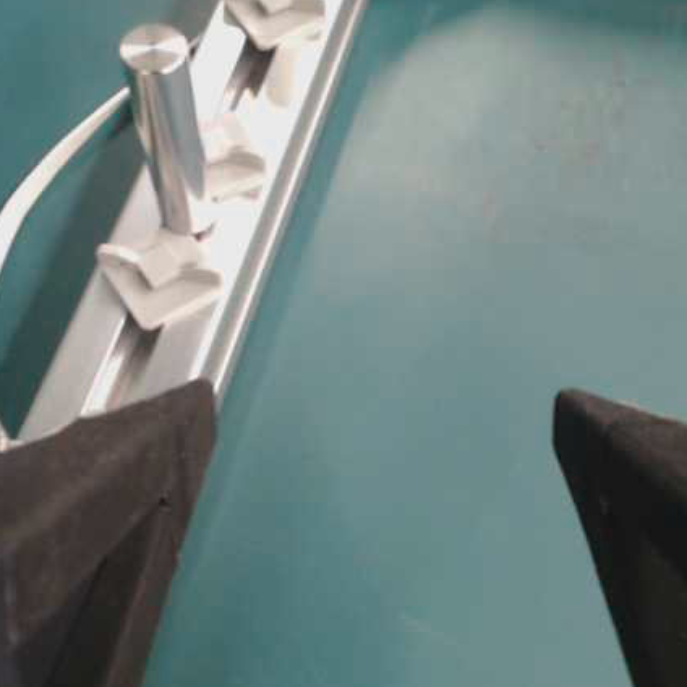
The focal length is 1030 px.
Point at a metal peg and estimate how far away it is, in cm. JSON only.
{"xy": [154, 49], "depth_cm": 17.1}
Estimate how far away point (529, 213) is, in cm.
25.8
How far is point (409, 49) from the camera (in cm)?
28.1
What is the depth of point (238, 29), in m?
0.24
